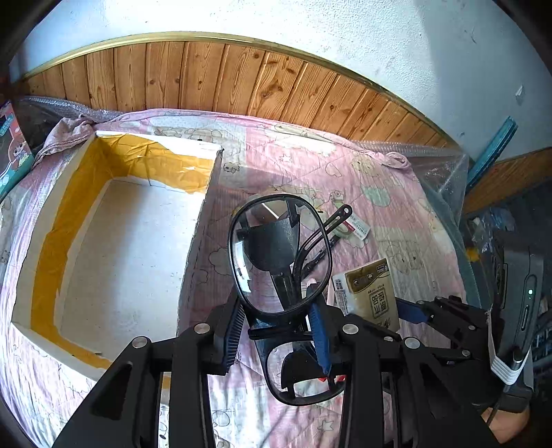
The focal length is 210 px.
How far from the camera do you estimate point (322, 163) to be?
52.1cm

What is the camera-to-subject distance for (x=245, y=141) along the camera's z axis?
472mm

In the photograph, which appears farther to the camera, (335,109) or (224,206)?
(335,109)

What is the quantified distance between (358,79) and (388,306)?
53.8 cm

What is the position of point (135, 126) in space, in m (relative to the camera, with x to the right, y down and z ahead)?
(-0.353, -0.269, 0.394)

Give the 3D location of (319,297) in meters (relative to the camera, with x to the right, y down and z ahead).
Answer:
(0.022, 0.033, 0.103)

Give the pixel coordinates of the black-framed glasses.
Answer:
(279, 254)

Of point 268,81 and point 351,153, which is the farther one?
point 351,153

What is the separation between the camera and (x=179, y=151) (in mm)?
271

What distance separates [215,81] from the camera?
1.289 ft

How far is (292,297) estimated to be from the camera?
3.99 inches

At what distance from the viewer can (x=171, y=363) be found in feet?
0.20

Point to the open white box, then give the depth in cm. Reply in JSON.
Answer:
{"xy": [113, 248], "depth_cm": 26.5}

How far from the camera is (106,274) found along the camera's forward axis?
24.4 centimetres

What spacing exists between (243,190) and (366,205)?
0.31 metres

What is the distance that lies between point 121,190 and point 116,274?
159 mm

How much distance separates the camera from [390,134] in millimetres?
582

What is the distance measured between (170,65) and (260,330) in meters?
0.54
